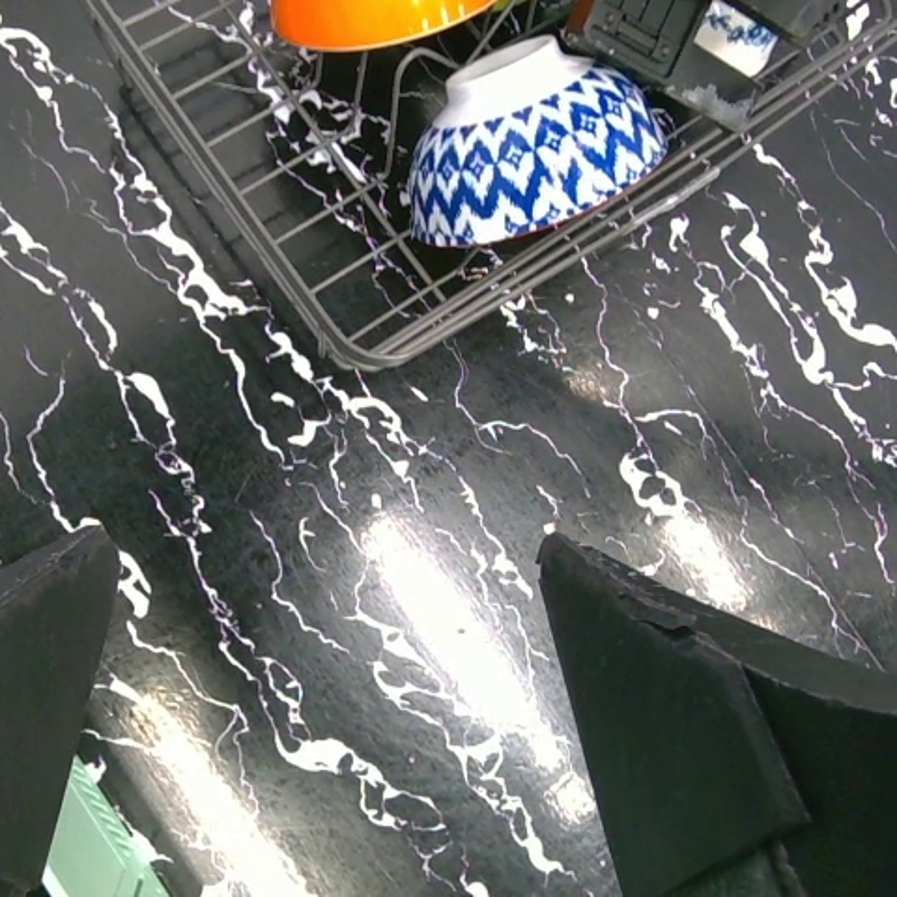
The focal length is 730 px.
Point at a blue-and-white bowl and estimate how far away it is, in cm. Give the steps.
Pixel: (544, 131)
Edge pixels: (408, 189), (638, 89)
Size in the image = √((638 − 408)² + (189 − 89)²) = 251 px
Physical size ≈ 10.3 cm
Depth = focal length × physical size ÷ size in the image = 730 × 10.3 ÷ 251 = 30.0 cm
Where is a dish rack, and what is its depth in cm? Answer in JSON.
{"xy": [286, 141], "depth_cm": 38.6}
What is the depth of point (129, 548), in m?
0.340
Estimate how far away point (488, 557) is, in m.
0.364
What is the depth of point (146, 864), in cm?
31.8
